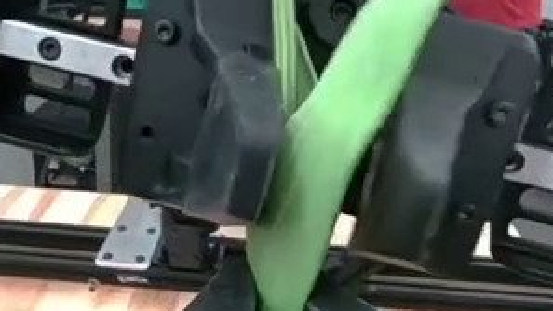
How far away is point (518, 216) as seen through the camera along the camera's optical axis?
0.175 m

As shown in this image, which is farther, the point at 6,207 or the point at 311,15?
the point at 6,207

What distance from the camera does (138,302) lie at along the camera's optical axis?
53.0 cm

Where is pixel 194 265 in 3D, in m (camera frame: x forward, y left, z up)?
(0.552, 0.077, -0.102)

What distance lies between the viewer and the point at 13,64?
16.5 cm

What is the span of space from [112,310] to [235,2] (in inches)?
17.26

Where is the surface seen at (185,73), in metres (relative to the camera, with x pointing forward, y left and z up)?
(0.145, 0.022, 0.020)

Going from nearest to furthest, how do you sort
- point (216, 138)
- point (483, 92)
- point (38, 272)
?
point (216, 138), point (483, 92), point (38, 272)

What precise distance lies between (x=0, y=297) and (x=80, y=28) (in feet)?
1.410

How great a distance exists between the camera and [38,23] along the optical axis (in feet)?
0.536

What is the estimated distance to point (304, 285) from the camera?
89mm

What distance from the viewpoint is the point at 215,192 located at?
0.098 meters

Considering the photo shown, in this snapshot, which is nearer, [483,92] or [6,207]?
[483,92]

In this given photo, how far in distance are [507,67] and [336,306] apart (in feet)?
0.276

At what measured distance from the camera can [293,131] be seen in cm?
9.8

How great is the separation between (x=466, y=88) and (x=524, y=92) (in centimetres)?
1.8

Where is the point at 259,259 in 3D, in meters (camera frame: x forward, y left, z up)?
(0.094, 0.003, -0.016)

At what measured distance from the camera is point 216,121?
0.346 feet

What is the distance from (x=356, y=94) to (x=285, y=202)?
0.065ft

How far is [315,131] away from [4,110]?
11.1 cm

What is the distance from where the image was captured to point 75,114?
0.172 metres

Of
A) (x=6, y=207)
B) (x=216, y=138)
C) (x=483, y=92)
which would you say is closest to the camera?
(x=216, y=138)

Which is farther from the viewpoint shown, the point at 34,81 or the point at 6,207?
the point at 6,207
